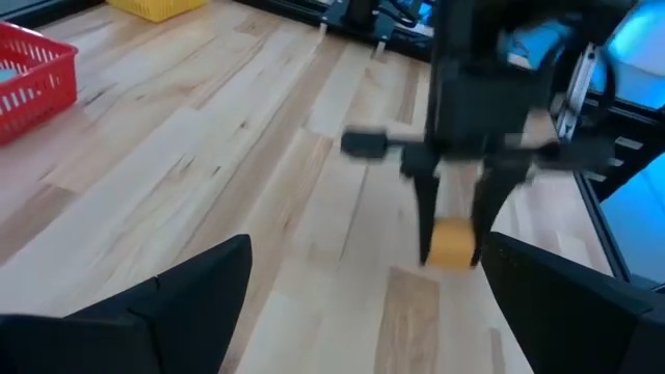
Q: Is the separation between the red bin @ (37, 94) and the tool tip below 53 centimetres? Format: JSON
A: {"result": true}
